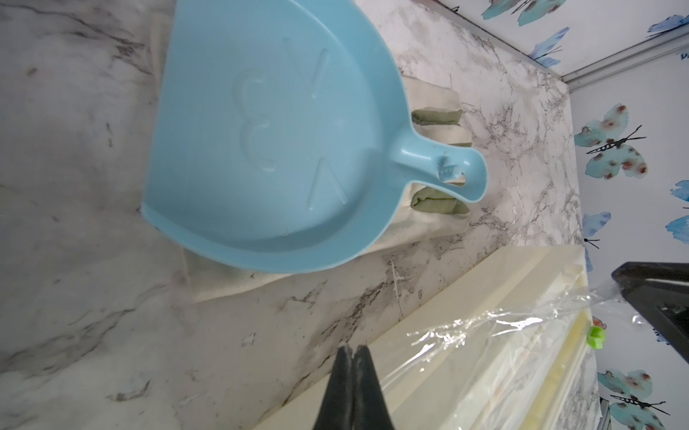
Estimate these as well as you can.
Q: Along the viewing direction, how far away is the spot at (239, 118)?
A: about 4.8 in
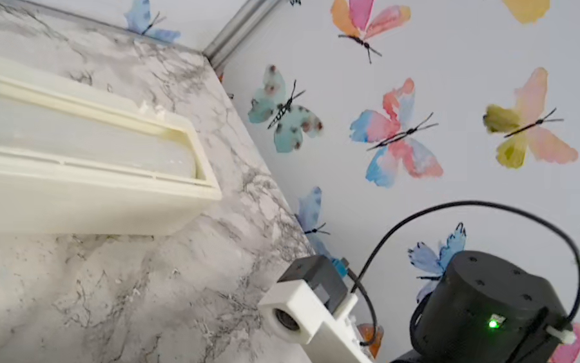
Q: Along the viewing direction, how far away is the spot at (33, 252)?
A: about 11.8 in
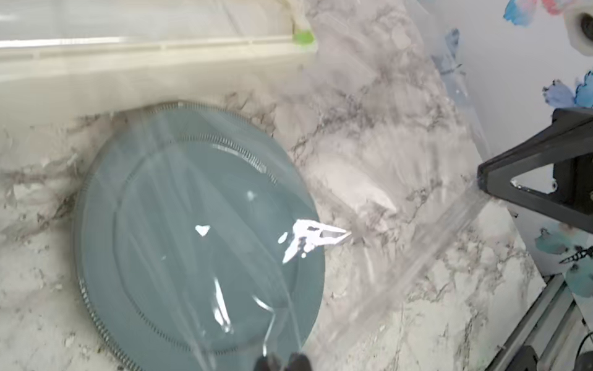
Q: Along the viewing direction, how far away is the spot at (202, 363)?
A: about 12.8 in
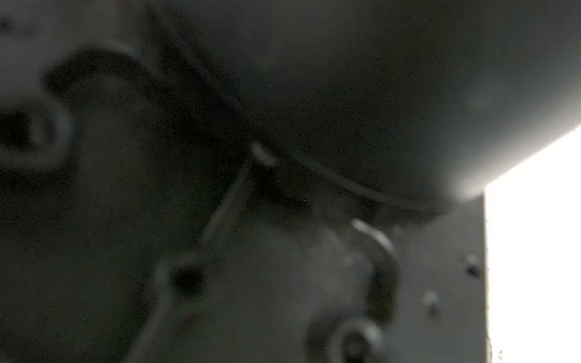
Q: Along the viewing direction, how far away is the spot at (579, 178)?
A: about 7.0 in
